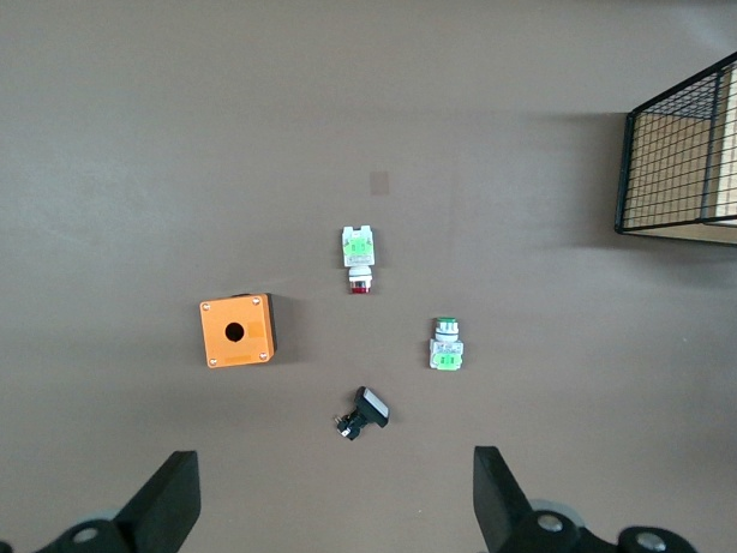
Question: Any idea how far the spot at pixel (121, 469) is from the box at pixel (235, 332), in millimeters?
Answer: 254

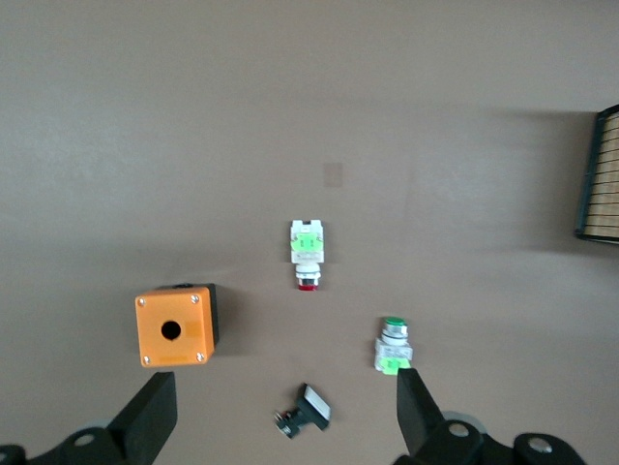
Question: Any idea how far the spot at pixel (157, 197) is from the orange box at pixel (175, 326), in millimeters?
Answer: 155

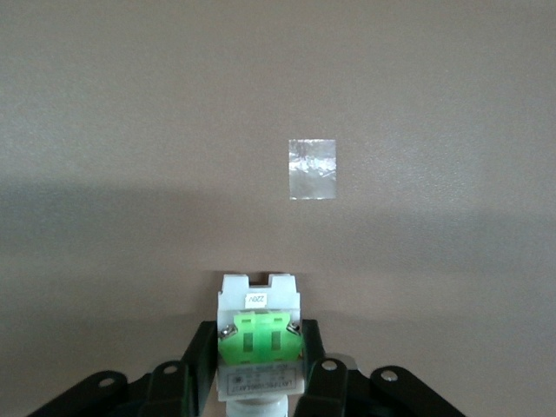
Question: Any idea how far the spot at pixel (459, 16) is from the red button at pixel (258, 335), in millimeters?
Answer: 184

